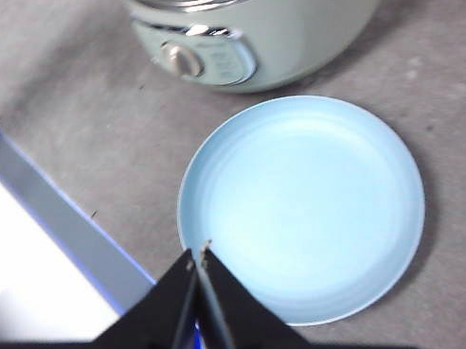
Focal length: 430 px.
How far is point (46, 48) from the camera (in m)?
0.598
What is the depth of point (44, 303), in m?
0.459
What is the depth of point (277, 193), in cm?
38.6
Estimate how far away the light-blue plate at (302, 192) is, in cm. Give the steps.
True span ≈ 20.2 cm
Opposite edges: (213, 132), (403, 272)
Apparent span = √((403 − 213)² + (272 − 132)²) = 236 px
Depth = focal length × true span ÷ apparent span = 430 × 20.2 ÷ 236 = 36.8 cm
